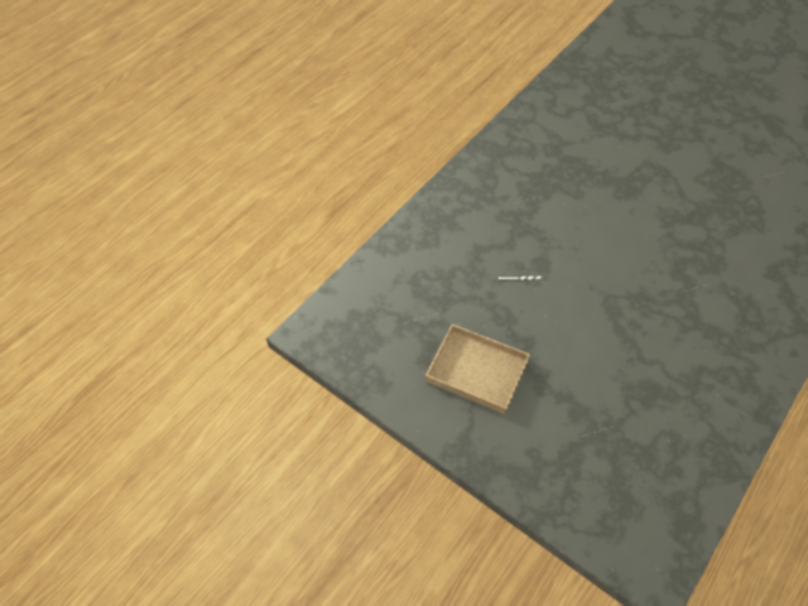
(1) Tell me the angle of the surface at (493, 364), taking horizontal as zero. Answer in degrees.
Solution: 0
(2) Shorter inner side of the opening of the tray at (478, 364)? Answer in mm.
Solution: 95
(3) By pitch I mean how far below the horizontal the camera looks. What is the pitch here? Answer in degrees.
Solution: 56
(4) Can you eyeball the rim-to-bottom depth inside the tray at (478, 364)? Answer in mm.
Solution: 16
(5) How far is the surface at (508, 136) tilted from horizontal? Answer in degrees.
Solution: 0
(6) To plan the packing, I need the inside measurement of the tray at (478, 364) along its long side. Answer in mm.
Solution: 123
